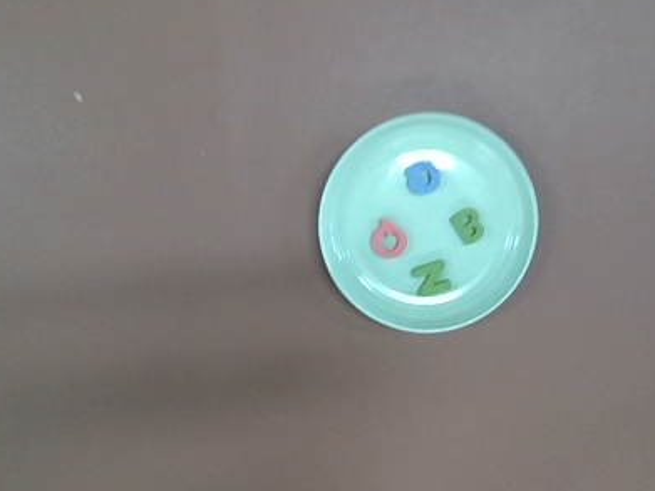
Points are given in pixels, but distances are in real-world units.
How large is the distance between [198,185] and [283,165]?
81 mm

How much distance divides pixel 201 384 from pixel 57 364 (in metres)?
0.139

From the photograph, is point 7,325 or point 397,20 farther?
point 7,325

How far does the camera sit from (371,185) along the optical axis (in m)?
0.599

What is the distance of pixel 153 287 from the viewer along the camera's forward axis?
627 mm

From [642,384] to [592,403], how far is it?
53 mm

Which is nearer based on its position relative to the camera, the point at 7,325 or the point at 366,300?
the point at 366,300

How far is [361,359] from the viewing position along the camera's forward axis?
62.3 cm

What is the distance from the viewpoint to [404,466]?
63.4 cm

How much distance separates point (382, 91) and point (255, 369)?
0.288m

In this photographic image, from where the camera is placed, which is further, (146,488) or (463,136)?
(146,488)

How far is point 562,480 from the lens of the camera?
0.625 metres

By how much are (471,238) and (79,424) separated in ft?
1.387

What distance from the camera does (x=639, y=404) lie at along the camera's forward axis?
0.610 meters

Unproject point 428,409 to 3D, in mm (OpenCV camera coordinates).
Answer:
(99, 162, 625)

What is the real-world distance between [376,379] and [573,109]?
1.027 feet

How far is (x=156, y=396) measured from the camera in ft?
2.104

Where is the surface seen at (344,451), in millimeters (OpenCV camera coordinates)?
(17, 205, 636)

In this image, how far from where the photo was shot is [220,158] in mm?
607

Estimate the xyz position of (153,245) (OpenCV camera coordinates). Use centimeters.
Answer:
(-16.1, 0.1, 62.1)

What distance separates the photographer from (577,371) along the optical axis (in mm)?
610
